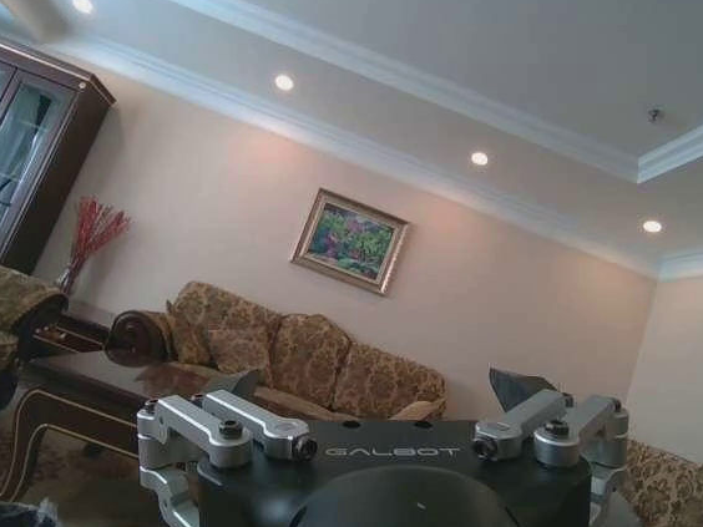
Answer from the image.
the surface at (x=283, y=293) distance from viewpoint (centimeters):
386
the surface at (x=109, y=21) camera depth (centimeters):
361
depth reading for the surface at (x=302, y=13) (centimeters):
290
